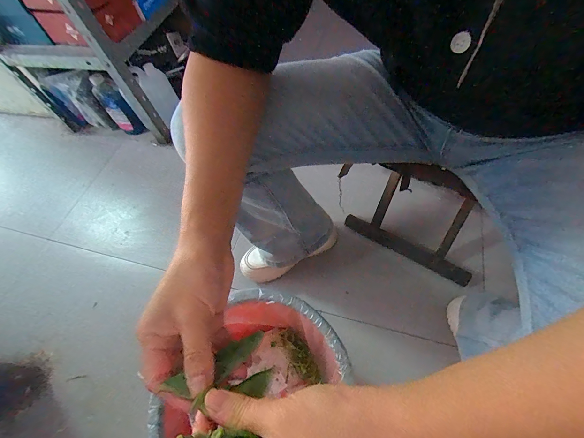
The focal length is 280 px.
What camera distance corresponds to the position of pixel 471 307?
0.506 metres

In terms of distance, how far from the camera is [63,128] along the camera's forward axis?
1.134 m

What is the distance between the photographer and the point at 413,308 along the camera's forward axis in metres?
0.631

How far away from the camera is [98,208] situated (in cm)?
87.9

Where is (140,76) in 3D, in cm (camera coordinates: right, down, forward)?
(-46.0, -43.4, 86.1)

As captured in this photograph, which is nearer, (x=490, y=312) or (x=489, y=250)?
(x=490, y=312)

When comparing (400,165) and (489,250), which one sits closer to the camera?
(400,165)

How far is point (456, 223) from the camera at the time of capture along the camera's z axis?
0.586 m

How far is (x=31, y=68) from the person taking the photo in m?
0.876

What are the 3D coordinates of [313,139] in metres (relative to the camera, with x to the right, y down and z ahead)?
(0.028, -0.105, 0.372)

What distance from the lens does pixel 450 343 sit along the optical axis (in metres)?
0.568

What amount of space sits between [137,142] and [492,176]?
1.067m

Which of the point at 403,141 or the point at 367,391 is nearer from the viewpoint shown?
the point at 367,391

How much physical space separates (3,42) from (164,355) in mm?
1171

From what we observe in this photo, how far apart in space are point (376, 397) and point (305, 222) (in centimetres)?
40.9

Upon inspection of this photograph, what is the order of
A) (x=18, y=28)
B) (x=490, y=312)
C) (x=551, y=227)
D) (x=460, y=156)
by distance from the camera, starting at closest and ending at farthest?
(x=551, y=227) → (x=460, y=156) → (x=490, y=312) → (x=18, y=28)

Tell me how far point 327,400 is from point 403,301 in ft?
1.813

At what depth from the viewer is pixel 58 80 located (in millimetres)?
903

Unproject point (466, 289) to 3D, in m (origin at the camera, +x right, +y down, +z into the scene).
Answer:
(0.371, 0.150, 0.602)

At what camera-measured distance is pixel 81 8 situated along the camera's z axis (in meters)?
0.661

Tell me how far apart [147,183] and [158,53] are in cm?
42.2

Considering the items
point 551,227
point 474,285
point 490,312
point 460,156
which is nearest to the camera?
point 551,227

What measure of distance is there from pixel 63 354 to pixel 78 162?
623mm
